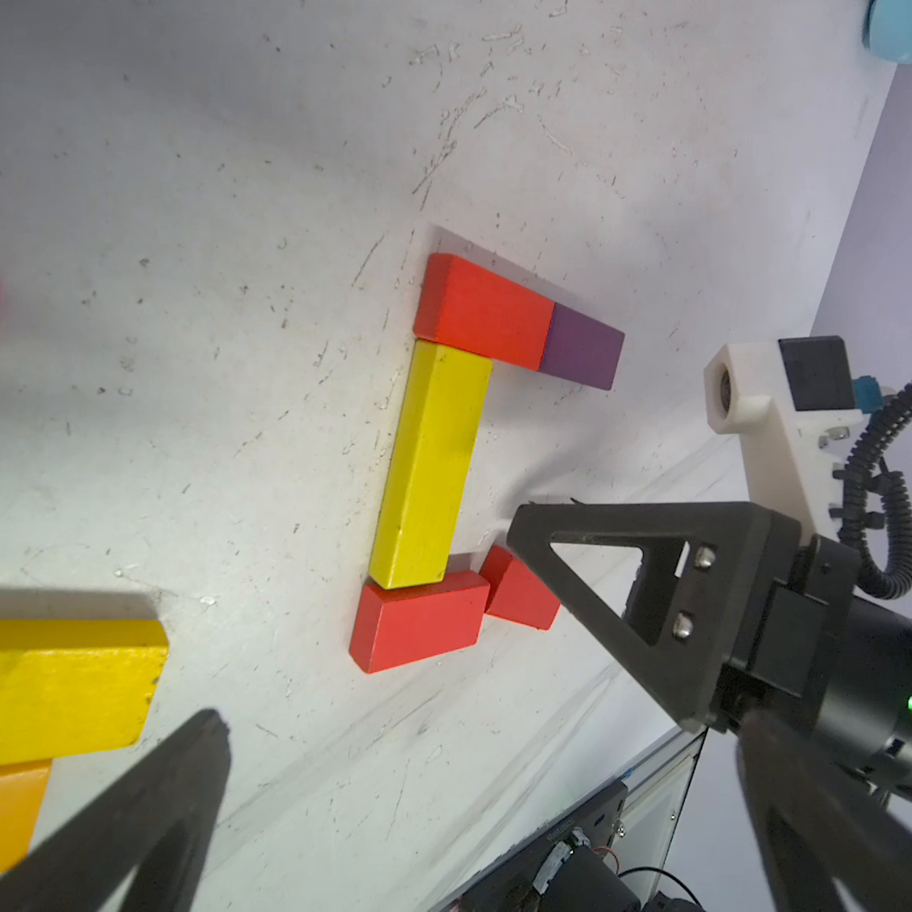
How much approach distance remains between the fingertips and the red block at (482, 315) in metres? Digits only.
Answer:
0.132
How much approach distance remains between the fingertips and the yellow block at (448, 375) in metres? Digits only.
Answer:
0.119
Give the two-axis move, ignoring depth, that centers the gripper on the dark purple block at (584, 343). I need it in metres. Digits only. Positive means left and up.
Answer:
-0.045, +0.021
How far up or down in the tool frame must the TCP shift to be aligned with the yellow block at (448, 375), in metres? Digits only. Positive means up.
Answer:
+0.026
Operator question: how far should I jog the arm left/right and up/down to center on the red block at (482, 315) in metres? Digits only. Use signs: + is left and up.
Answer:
+0.002, +0.043
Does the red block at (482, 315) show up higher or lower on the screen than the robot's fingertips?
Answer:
higher
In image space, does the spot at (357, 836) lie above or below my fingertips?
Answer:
below
